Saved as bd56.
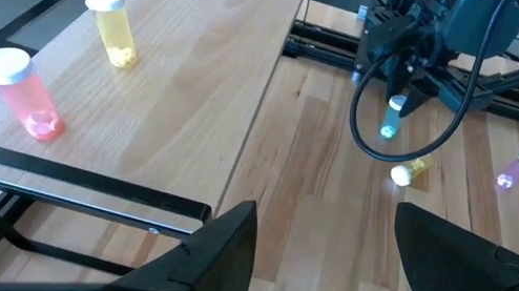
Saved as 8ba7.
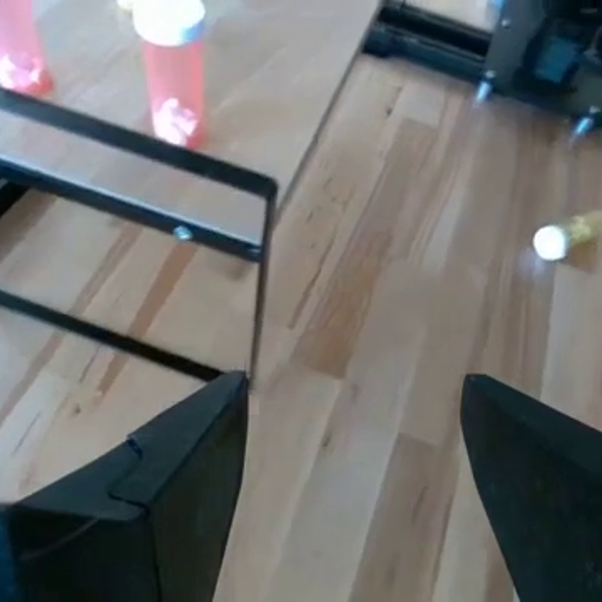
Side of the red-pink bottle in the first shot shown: left.
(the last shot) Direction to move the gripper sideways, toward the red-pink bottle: left.
